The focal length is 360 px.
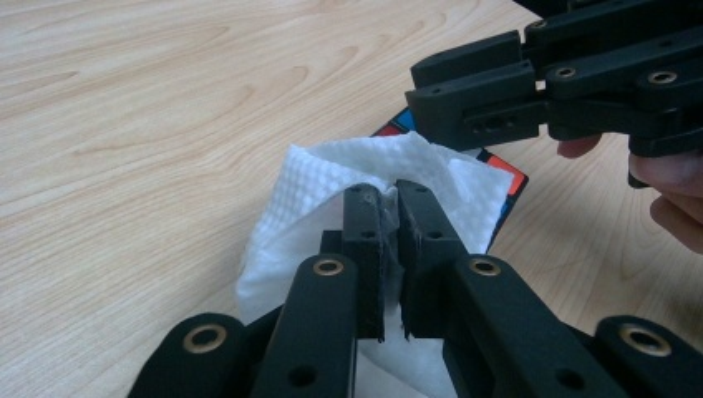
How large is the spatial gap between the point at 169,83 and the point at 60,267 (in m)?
0.117

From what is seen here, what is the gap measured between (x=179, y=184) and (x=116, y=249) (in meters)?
0.039

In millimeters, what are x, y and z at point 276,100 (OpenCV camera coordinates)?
(-45, -60, 216)

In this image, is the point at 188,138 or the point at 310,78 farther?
the point at 310,78

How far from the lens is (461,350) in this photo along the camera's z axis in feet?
0.213

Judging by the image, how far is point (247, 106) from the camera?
209mm

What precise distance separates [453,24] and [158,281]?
309 mm

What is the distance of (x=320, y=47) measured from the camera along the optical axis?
259 mm

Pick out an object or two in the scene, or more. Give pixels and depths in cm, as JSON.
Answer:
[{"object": "white tissue", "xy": [307, 191], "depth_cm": 9.7}]

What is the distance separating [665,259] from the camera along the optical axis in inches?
7.99

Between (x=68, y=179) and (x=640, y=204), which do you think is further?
(x=640, y=204)

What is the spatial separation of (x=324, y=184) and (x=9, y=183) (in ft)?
0.497

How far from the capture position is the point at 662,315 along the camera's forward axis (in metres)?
0.180

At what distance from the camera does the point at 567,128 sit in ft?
0.345

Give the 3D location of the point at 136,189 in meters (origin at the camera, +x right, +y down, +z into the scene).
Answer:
(-0.098, -0.004, 0.163)

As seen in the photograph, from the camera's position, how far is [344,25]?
0.282 metres

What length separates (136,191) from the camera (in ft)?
0.535

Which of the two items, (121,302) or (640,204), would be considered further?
(640,204)
